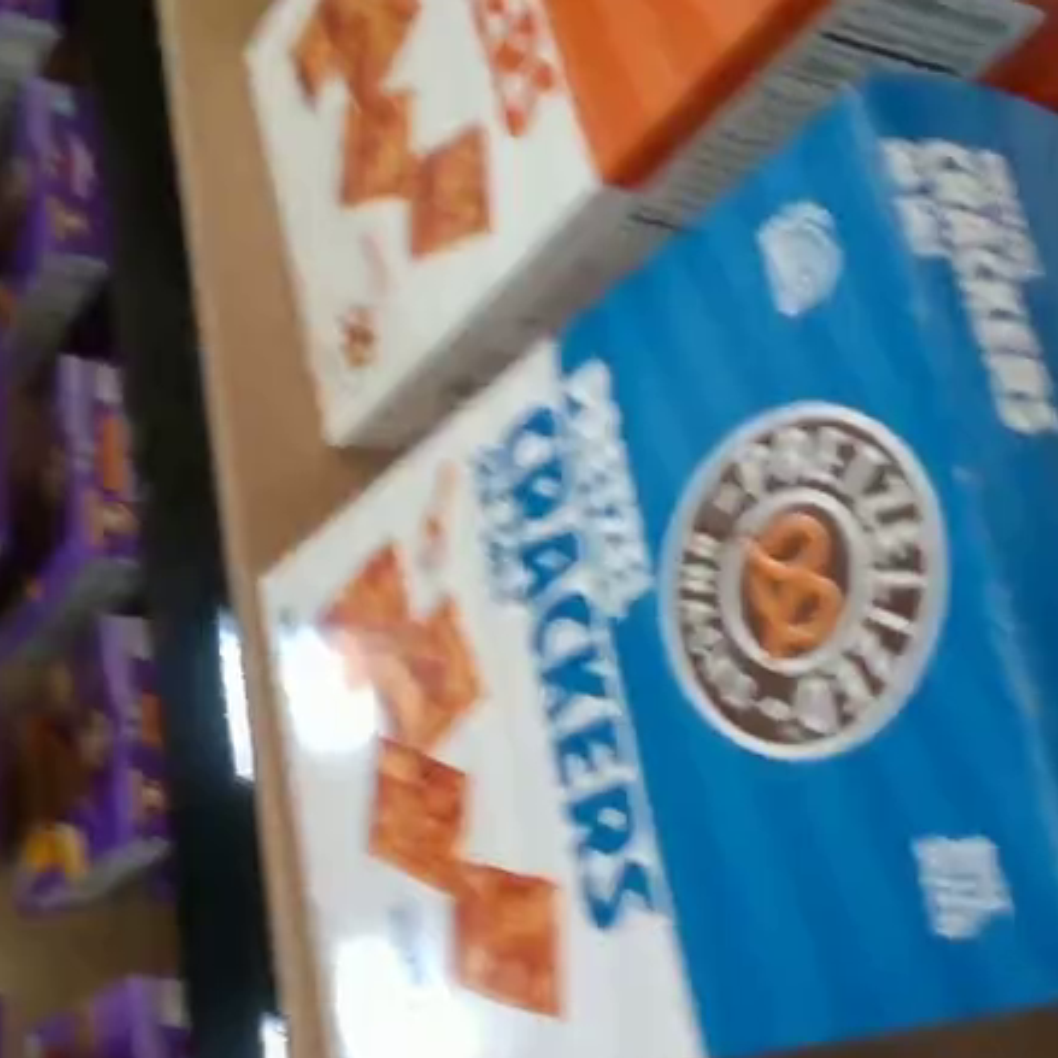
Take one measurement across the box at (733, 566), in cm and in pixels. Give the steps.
True size ≈ 14.0 cm
Edges: (677, 237), (815, 1045)
Apparent size = √((815 − 677)² + (1045 − 237)²) = 820 px
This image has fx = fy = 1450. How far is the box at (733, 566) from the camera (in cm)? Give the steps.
Depth = focal length × true size / apparent size = 1450 × 14.0 / 820 = 24.8 cm
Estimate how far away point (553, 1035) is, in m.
0.280
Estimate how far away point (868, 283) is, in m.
0.227
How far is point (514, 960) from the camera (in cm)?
29.0
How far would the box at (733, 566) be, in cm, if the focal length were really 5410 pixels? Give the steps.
Depth = focal length × true size / apparent size = 5410 × 14.0 / 820 = 92.4 cm
